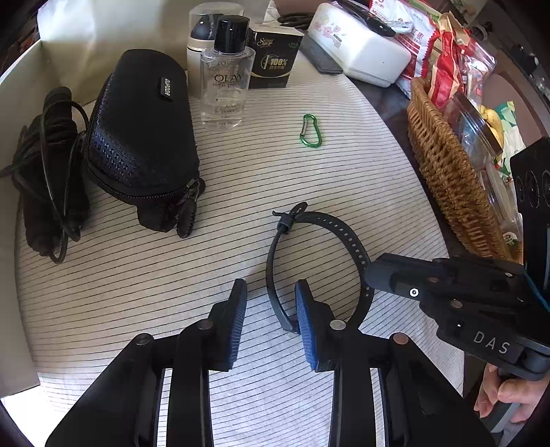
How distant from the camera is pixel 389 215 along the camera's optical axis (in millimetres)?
177

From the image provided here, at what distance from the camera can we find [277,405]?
0.11 meters

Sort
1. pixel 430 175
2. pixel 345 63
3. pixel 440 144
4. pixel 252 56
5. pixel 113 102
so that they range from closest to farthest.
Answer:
pixel 113 102
pixel 252 56
pixel 440 144
pixel 430 175
pixel 345 63

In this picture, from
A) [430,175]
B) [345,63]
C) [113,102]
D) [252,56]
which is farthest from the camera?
[345,63]

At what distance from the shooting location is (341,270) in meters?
0.15

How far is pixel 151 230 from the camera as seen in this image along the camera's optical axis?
0.13 meters

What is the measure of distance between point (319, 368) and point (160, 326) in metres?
0.10

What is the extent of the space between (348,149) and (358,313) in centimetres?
15.2

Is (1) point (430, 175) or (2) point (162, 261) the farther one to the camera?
(1) point (430, 175)

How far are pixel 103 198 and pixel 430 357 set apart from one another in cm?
33.2

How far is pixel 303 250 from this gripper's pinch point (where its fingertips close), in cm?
3.5

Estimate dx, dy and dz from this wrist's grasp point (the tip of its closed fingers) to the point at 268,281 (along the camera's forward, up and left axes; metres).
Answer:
(0.001, 0.002, 0.001)

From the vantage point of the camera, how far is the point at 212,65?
0.341 ft

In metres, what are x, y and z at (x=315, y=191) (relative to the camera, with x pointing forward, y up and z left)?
(0.166, 0.030, -0.036)

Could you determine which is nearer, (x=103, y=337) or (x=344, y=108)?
(x=103, y=337)

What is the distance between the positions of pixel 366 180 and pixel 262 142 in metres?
0.10

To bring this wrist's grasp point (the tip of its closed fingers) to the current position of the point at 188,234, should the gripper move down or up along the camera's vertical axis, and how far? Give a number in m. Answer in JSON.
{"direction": "up", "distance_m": 0.031}

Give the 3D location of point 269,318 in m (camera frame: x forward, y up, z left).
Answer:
(0.128, -0.058, 0.001)

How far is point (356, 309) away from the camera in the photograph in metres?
0.14

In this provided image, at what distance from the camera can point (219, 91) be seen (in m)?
0.13

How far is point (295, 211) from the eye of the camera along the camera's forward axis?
0.15 m

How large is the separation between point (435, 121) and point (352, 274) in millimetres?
182

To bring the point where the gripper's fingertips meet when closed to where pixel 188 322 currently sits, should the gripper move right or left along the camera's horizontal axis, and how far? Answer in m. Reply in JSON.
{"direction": "left", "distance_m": 0.051}

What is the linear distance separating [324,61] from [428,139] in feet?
0.62

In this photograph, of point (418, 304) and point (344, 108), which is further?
point (344, 108)

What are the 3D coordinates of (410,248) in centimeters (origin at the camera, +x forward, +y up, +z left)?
(17.2, -1.9, -13.6)

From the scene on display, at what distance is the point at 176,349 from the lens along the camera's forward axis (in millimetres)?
61
